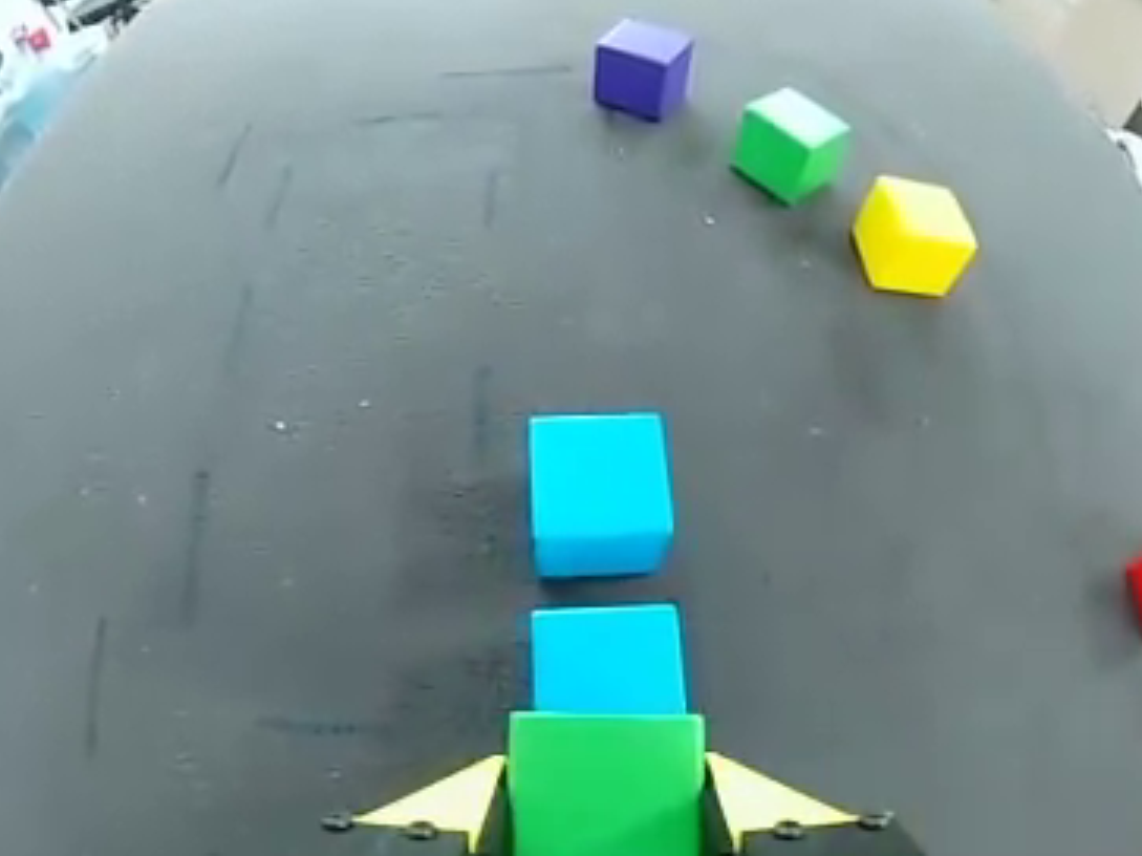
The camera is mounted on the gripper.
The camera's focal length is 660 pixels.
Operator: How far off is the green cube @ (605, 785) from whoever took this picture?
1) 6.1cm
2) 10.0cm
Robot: 2
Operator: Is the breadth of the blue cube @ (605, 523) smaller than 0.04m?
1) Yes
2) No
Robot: 1
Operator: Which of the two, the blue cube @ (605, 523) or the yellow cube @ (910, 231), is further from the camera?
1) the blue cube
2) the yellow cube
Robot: 2
